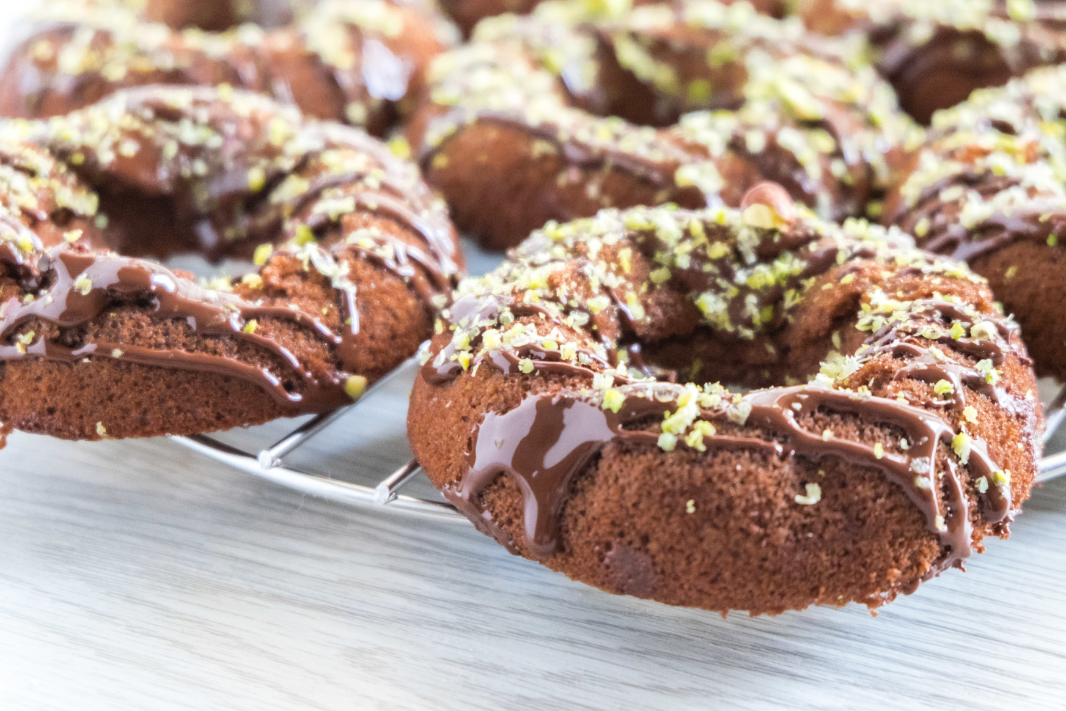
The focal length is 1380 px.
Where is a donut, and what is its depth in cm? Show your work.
Location: (711, 456)
Opposite edges: (412, 392), (1040, 427)
Apparent span = √((1040 - 412)² + (427 - 392)²) = 629 px
Physical span ≈ 7.9 cm
Distance from the camera = focal length × physical span / apparent span = 1380 × 7.9 / 629 = 17.3 cm
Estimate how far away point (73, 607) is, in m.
0.19
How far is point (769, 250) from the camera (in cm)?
21.1
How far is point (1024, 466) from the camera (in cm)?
17.9
